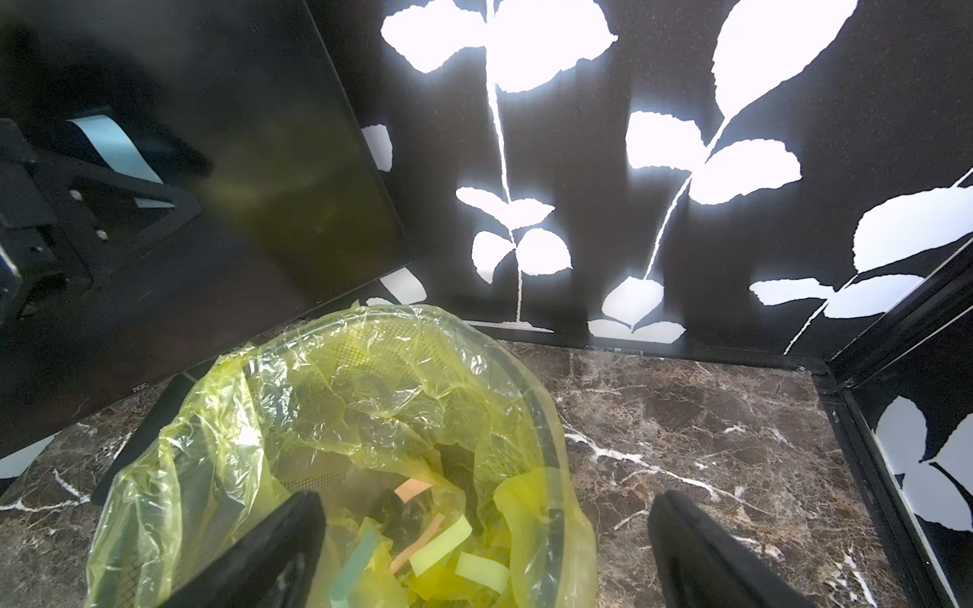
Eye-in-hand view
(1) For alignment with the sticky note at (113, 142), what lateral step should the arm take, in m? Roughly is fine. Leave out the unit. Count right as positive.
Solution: -0.25
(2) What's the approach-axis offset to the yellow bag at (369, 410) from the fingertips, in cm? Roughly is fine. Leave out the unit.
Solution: 18
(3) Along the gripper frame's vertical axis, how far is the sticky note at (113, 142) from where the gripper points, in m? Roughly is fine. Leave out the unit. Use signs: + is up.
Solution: 0.08
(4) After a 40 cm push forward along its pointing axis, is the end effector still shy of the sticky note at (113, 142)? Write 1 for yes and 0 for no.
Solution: 0
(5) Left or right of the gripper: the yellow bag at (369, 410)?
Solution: left
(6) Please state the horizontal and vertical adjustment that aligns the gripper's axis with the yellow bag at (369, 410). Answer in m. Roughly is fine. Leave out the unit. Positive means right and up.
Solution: (-0.10, -0.13)
